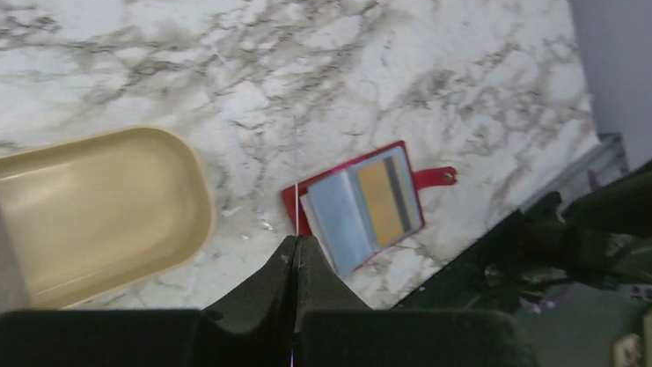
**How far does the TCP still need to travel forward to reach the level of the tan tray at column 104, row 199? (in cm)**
9.8 centimetres

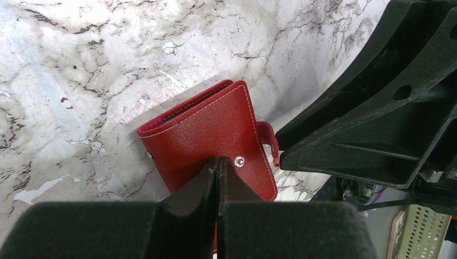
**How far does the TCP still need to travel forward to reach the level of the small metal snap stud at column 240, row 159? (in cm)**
0.9 centimetres

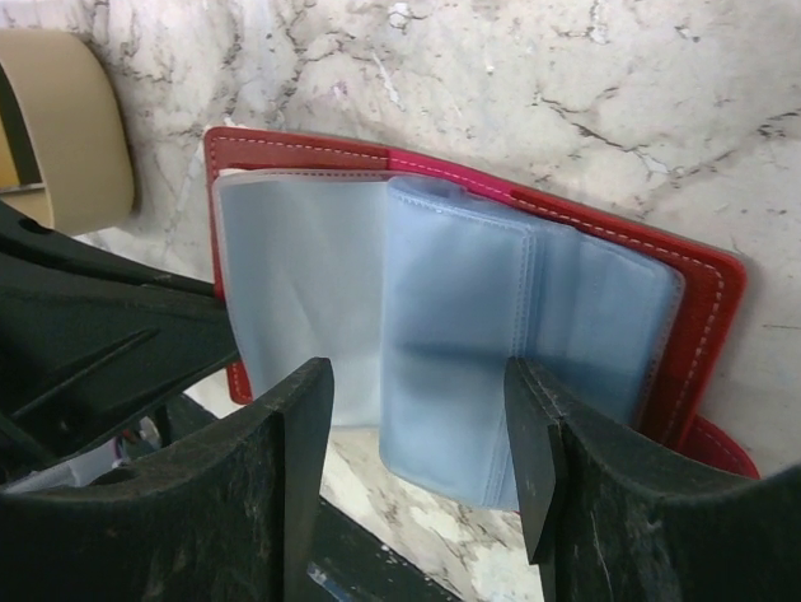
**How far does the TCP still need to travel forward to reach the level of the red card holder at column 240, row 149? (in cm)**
5.7 centimetres

